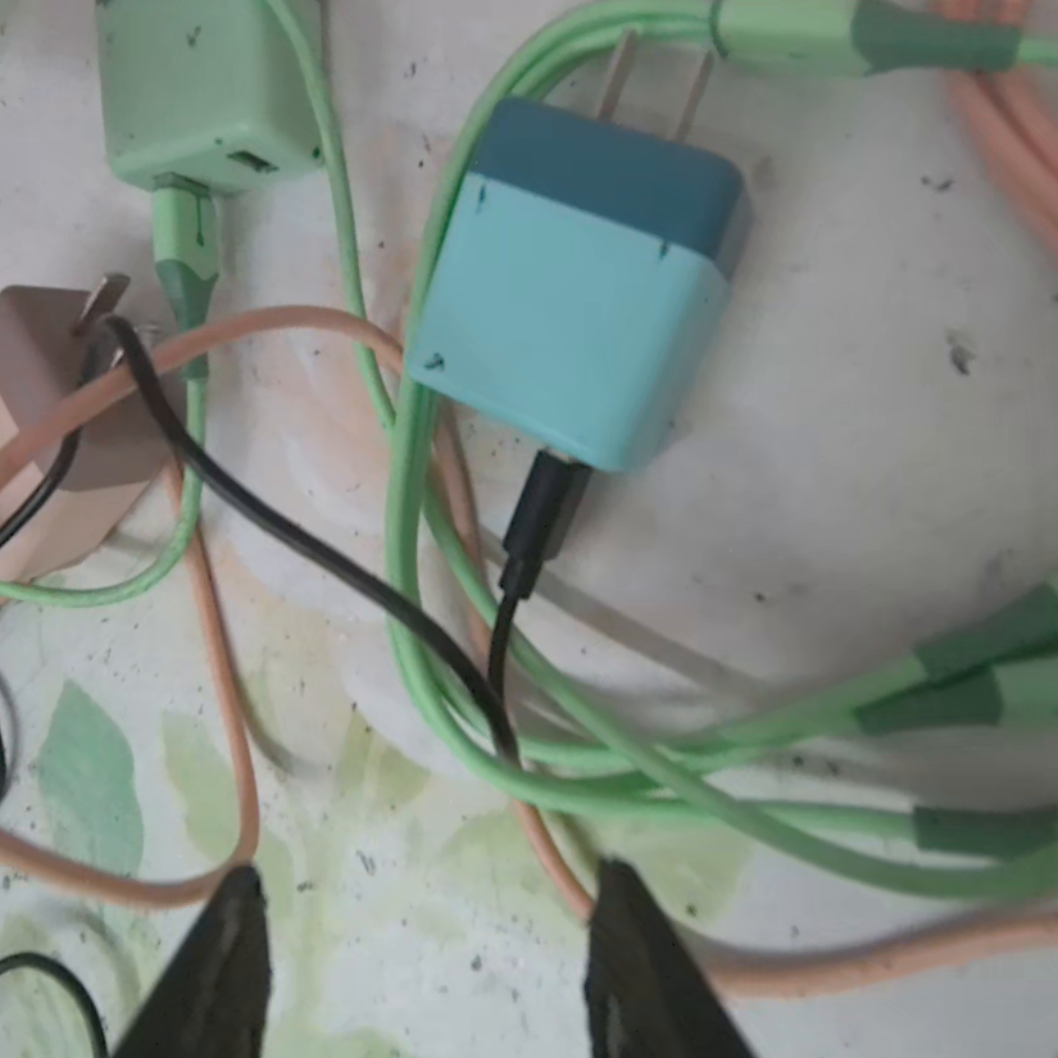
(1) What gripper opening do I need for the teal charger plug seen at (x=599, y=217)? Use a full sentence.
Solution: To fit around the teal charger plug seen at (x=599, y=217), the fingers should spread 0.043 meters.
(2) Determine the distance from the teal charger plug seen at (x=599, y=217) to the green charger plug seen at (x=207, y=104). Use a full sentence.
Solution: The distance separating the teal charger plug seen at (x=599, y=217) and the green charger plug seen at (x=207, y=104) is roughly 0.079 meters.
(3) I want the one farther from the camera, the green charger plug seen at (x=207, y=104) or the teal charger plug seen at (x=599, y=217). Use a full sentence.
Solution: Of the two, the green charger plug seen at (x=207, y=104) and the teal charger plug seen at (x=599, y=217), the farther is the green charger plug.
